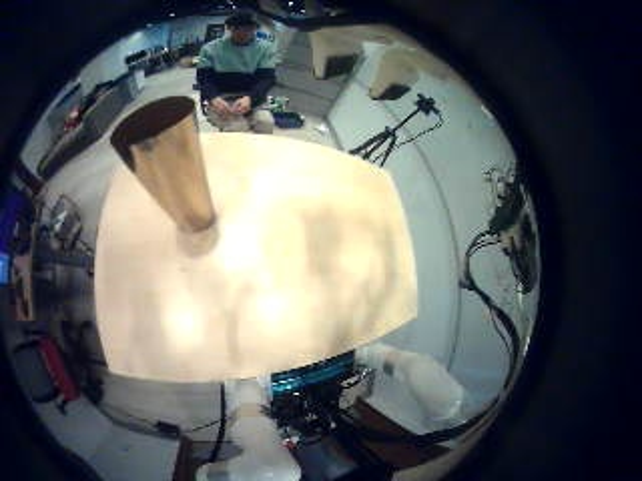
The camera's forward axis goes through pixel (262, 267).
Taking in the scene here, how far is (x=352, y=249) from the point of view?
44.3 cm

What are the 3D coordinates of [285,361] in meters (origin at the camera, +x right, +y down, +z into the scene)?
(0.056, 0.255, 0.357)

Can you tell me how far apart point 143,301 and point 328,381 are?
625 mm

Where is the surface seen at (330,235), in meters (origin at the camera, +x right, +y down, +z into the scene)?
(0.199, -0.096, 0.431)

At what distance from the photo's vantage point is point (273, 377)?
38.7 centimetres

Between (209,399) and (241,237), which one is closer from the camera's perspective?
(241,237)

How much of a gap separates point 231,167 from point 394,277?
0.713 m

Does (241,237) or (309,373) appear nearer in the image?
(241,237)

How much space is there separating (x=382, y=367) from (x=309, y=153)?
79.4cm

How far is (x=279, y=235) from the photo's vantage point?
15.54 inches

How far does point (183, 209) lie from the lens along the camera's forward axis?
0.760 ft

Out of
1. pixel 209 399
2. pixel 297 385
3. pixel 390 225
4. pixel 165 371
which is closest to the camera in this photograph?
pixel 165 371

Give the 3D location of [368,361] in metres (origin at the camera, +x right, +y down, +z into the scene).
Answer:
(0.363, 0.336, 0.403)

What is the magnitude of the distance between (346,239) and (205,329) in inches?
18.98

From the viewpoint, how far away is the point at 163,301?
1.025 ft

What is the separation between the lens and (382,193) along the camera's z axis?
53.5 centimetres

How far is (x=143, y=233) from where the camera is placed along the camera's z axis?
31.7 cm

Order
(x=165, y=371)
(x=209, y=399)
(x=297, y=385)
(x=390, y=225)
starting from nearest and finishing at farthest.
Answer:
(x=165, y=371), (x=297, y=385), (x=390, y=225), (x=209, y=399)

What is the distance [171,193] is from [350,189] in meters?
0.578

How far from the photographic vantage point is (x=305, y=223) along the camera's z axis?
0.417m

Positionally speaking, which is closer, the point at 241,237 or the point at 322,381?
the point at 241,237

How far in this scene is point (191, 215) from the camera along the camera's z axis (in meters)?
0.261

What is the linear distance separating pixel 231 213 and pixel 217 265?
0.463 feet
